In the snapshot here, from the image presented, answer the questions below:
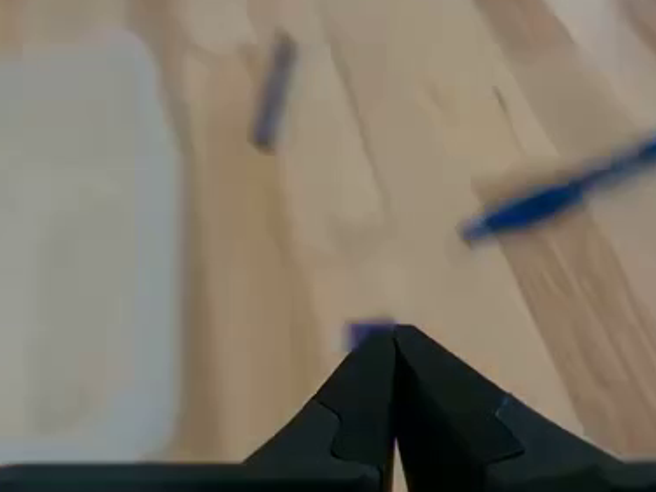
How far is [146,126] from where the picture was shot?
318mm

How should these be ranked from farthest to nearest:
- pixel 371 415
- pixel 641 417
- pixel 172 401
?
pixel 172 401, pixel 641 417, pixel 371 415

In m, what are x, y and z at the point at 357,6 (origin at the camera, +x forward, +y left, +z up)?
(0.351, -0.018, 0.148)

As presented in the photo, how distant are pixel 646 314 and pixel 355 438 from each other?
20.6cm

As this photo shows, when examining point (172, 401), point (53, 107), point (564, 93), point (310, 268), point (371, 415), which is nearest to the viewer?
point (371, 415)

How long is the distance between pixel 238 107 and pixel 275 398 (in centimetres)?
16.7

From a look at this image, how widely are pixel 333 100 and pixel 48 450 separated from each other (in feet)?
0.707

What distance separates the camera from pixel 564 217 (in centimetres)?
25.4

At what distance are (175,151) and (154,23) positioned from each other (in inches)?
4.54

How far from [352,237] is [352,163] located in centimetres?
4.4

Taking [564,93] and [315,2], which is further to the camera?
[315,2]

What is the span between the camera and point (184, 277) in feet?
0.861

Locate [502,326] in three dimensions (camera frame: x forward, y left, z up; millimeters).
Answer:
(231, -72, -33)

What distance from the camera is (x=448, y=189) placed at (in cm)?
27.0

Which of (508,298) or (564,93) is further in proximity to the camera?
(564,93)

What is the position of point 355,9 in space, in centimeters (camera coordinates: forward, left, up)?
(34.9, -1.7, 14.5)

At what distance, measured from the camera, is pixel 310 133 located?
0.300 metres

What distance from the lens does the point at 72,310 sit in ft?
0.855

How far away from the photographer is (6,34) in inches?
15.03

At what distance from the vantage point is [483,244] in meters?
0.252

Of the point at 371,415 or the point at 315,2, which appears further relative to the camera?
the point at 315,2

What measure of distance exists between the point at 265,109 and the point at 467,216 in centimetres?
12.7

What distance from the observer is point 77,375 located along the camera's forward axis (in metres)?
0.243
